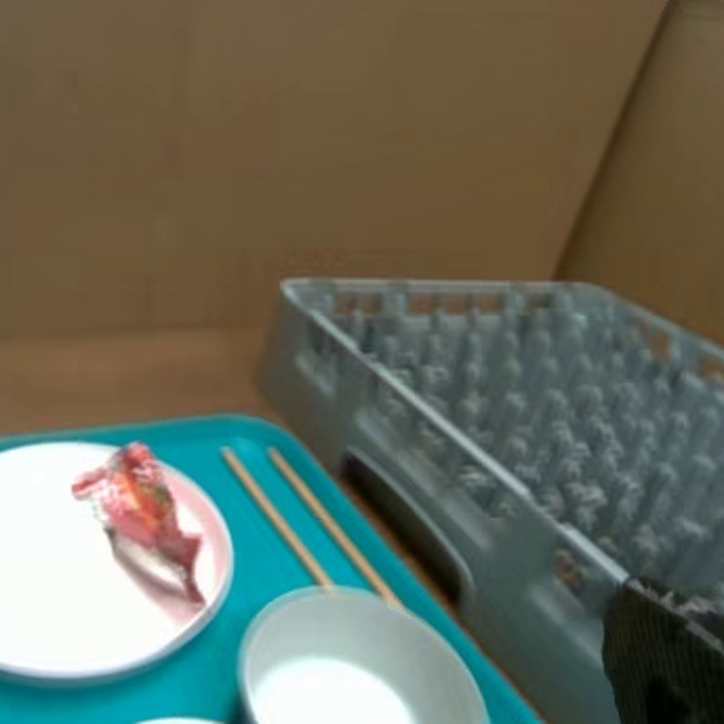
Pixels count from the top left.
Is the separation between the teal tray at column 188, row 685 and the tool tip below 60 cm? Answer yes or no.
Yes

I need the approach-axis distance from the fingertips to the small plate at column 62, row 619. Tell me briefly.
Looks like 19.9 cm.

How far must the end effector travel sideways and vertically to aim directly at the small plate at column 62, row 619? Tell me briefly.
Slide 12.0 cm to the left and 21.8 cm down.

